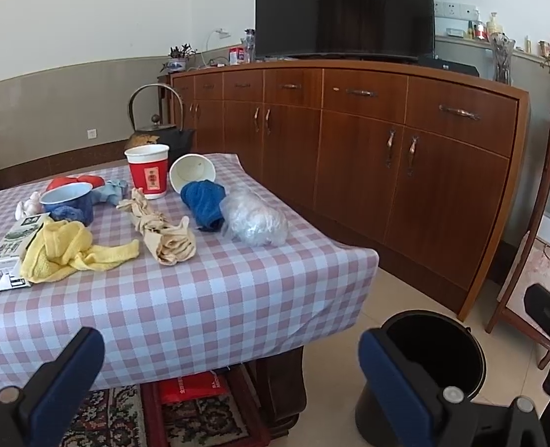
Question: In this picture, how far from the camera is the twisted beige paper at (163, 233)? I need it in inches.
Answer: I'd estimate 12.3 inches.

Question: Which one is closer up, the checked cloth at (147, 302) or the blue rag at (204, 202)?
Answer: The checked cloth sits closer.

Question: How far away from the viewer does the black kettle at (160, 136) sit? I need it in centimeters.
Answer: It's roughly 55.8 centimeters from the lens.

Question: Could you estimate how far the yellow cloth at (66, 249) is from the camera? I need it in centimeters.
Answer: It's 25.3 centimeters away.

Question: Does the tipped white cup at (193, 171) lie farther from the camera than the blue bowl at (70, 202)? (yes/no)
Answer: yes

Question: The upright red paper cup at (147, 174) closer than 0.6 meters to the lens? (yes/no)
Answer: yes

